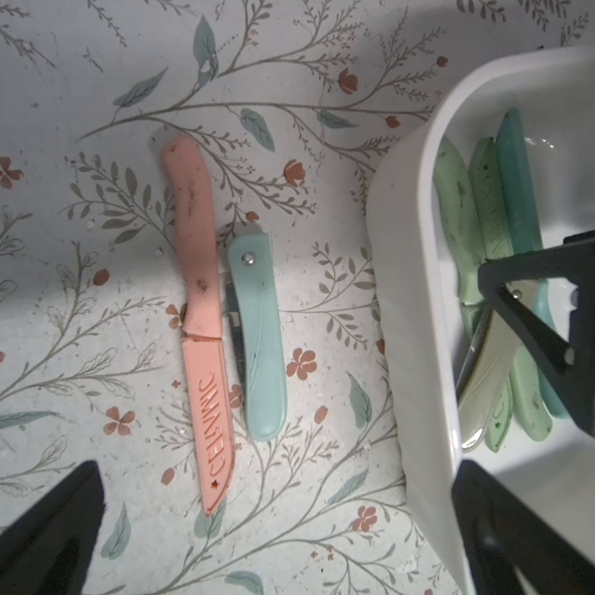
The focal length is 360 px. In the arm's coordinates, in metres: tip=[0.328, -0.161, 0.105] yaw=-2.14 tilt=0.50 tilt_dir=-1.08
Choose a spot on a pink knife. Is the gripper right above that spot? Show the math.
Pink knife: pixel (200, 316)
Where the gripper would land: (232, 377)
Gap right in the image ≈ -0.016 m
Gap up in the image ≈ 0.030 m
Image right, in the arm's axes = (cos(yaw), sin(yaw)) = (cos(-2.14), sin(-2.14)) = (-0.539, -0.842)
Image up, in the arm's axes = (-sin(yaw), cos(yaw)) = (0.842, -0.539)
Move = gap right * image right + gap up * image up = -0.016 * (-0.539, -0.842) + 0.030 * (0.842, -0.539) = (0.034, -0.003) m
Target = tip + move = (0.328, -0.161) + (0.034, -0.003) = (0.362, -0.164) m
Length of the move = sqrt(0.034^2 + (-0.003)^2) = 0.034 m
Lined up (within 0.02 m)? 0.034 >= 0.02, so no
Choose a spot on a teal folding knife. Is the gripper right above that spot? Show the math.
Teal folding knife: pixel (258, 343)
Where the gripper would land: (232, 377)
Gap right in the image ≈ 0.011 m
Gap up in the image ≈ 0.016 m
Image right, in the arm's axes = (cos(yaw), sin(yaw)) = (cos(-2.14), sin(-2.14)) = (-0.539, -0.842)
Image up, in the arm's axes = (-sin(yaw), cos(yaw)) = (0.842, -0.539)
Move = gap right * image right + gap up * image up = 0.011 * (-0.539, -0.842) + 0.016 * (0.842, -0.539) = (0.008, -0.018) m
Target = tip + move = (0.328, -0.161) + (0.008, -0.018) = (0.336, -0.179) m
Length of the move = sqrt(0.008^2 + (-0.018)^2) = 0.01970 m
Lined up (within 0.02 m)? 0.01970 < 0.02, so yes
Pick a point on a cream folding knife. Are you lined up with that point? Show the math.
Cream folding knife: pixel (491, 366)
Where the gripper would land: (232, 377)
Gap right in the image ≈ 0.147 m
Gap up in the image ≈ -0.004 m
Image right, in the arm's axes = (cos(yaw), sin(yaw)) = (cos(-2.14), sin(-2.14)) = (-0.539, -0.842)
Image up, in the arm's axes = (-sin(yaw), cos(yaw)) = (0.842, -0.539)
Move = gap right * image right + gap up * image up = 0.147 * (-0.539, -0.842) + (-0.004) * (0.842, -0.539) = (-0.083, -0.122) m
Target = tip + move = (0.328, -0.161) + (-0.083, -0.122) = (0.245, -0.283) m
Length of the move = sqrt((-0.083)^2 + (-0.122)^2) = 0.148 m
Lined up (within 0.02 m)? 0.148 >= 0.02, so no
